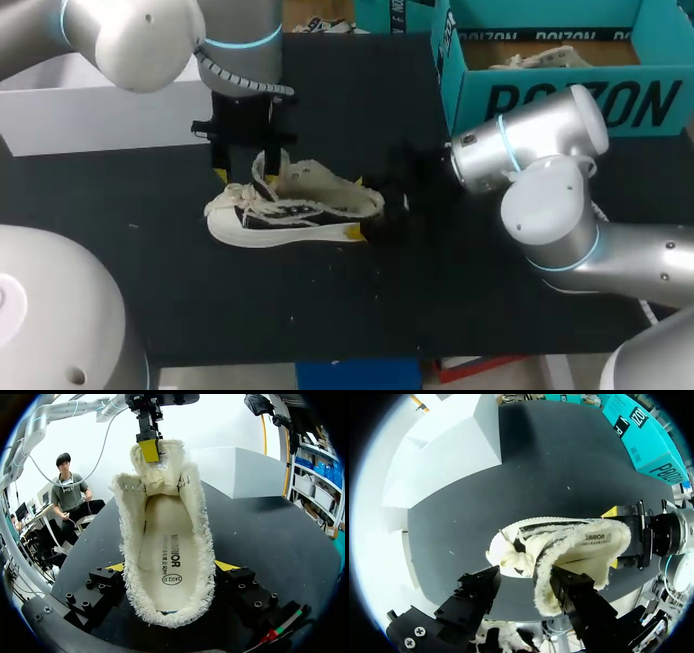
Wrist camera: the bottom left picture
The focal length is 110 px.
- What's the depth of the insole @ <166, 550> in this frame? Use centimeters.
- 11.7 cm
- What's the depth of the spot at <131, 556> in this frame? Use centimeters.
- 8.5 cm
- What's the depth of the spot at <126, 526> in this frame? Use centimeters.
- 10.0 cm
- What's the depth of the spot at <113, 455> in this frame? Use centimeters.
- 118.3 cm
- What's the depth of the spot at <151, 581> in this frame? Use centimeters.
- 9.0 cm
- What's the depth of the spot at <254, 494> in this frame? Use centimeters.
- 27.5 cm
